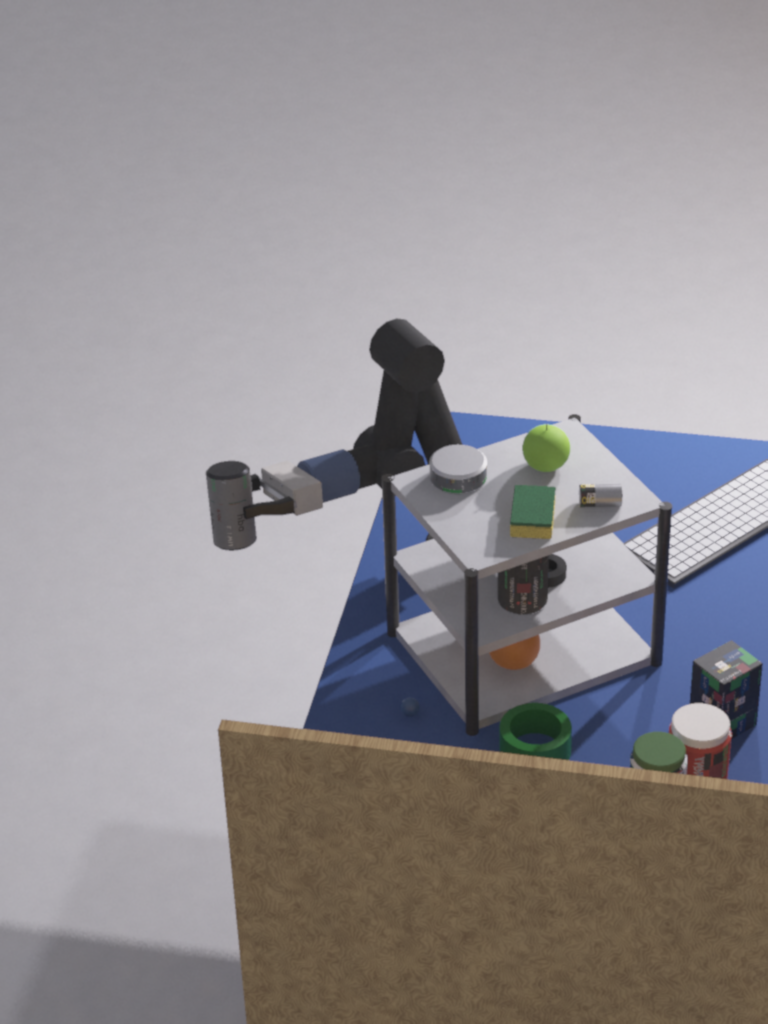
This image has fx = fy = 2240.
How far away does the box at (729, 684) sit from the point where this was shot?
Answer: 3.22 meters
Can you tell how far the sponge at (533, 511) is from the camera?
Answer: 3.21 meters
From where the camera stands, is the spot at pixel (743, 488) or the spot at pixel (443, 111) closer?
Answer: the spot at pixel (743, 488)
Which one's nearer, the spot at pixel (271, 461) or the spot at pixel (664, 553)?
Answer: the spot at pixel (664, 553)
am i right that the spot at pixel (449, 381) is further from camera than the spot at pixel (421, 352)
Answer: yes
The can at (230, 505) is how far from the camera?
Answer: 3.31 meters
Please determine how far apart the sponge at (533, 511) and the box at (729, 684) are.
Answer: 0.38 meters
